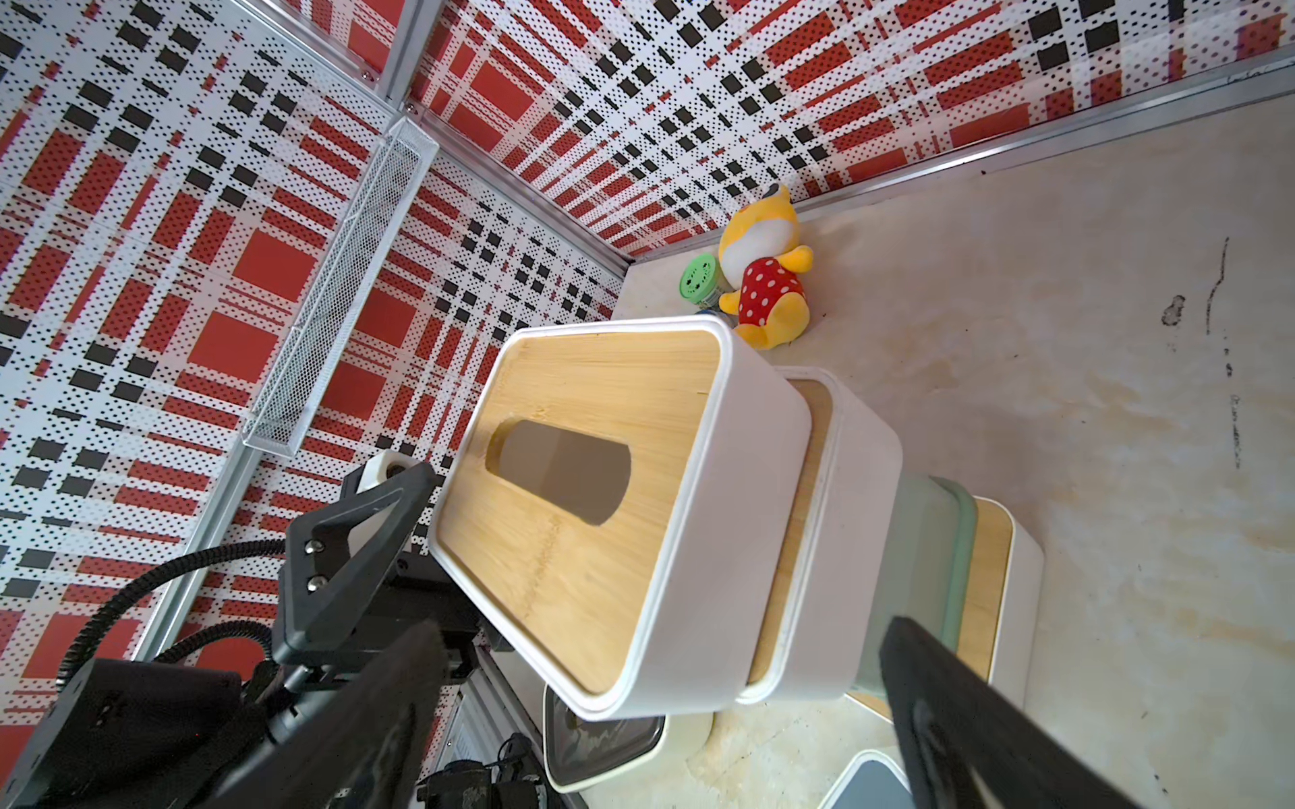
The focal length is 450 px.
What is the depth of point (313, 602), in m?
0.196
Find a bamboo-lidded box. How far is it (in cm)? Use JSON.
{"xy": [614, 507], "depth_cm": 16.4}
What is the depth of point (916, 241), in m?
0.464
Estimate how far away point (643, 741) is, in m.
0.403
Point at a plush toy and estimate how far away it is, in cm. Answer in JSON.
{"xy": [766, 257], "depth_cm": 52.8}
